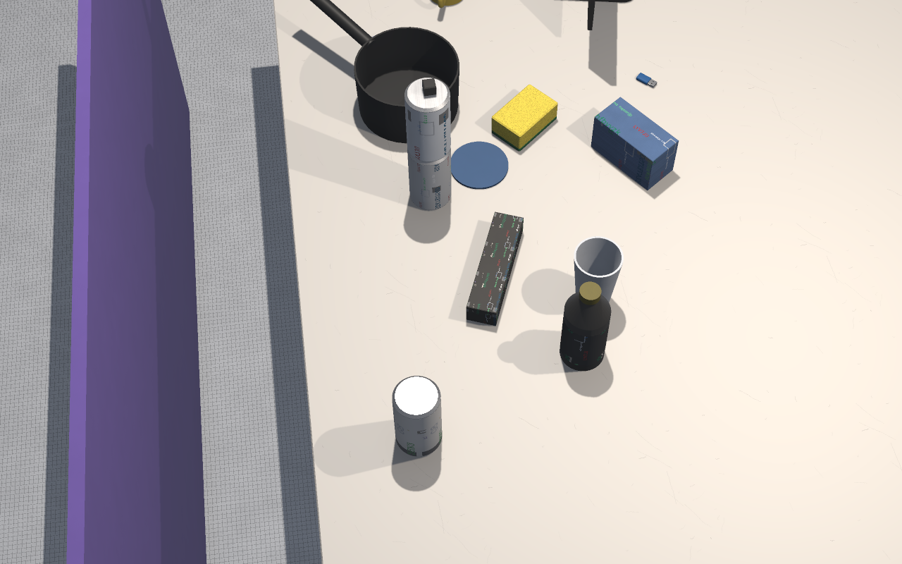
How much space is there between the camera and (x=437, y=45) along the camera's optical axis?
2265 millimetres

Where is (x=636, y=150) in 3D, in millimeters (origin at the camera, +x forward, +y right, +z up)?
(2142, 289, 204)

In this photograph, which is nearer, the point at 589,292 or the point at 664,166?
the point at 589,292

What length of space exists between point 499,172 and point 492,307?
0.279 metres

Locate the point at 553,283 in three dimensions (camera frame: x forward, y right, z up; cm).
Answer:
(209.5, 15.6, -0.2)

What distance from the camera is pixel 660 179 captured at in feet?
7.212

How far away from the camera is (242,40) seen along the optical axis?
11.135 ft

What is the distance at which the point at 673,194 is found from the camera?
7.166 feet

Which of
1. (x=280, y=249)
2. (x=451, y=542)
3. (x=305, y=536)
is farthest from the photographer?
(x=280, y=249)

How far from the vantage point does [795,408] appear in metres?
1.974

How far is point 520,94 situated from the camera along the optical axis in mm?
2249

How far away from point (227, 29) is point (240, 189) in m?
0.499

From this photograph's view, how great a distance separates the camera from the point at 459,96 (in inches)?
90.53

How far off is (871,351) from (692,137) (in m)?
0.462

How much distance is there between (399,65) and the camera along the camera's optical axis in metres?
2.326

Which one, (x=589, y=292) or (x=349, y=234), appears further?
(x=349, y=234)

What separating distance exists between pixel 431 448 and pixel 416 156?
0.443m

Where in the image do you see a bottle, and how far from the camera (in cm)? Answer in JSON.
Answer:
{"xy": [585, 328], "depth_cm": 191.3}
